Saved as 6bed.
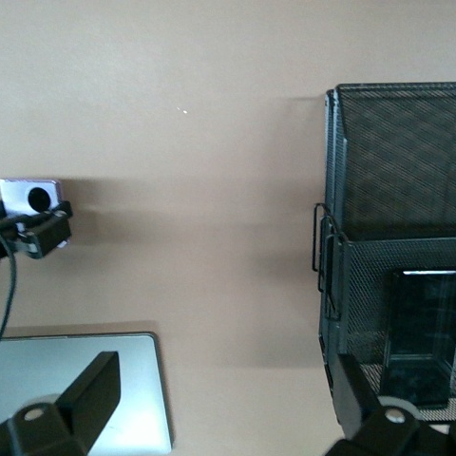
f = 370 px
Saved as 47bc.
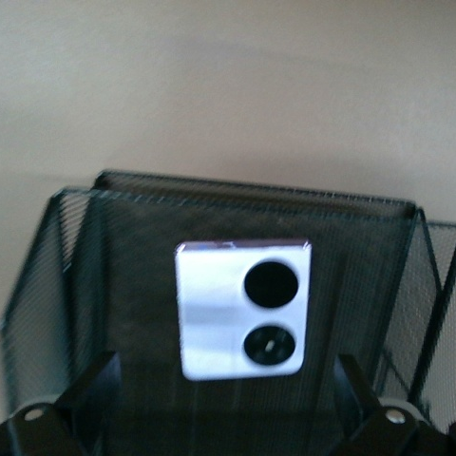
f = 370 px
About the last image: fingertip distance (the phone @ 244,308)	47 mm
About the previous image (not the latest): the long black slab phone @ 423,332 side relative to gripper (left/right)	right
